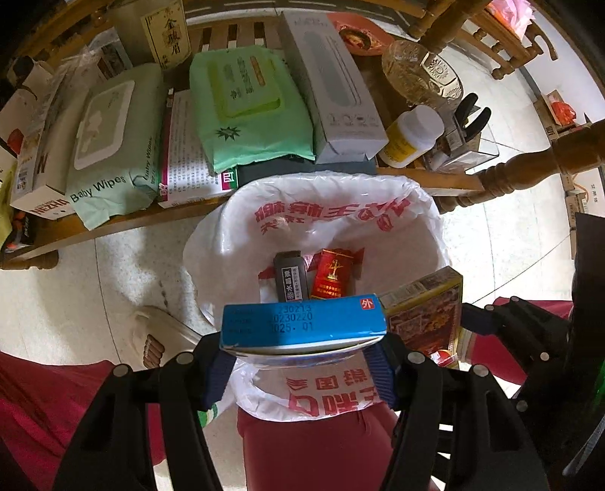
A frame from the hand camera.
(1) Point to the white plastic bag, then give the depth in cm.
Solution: (235, 227), 19.3 centimetres
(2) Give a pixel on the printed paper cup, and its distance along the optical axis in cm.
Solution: Printed paper cup not visible.
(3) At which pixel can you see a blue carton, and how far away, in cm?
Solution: (303, 321), 7.9 centimetres
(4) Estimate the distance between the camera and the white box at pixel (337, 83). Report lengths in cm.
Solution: 18.4
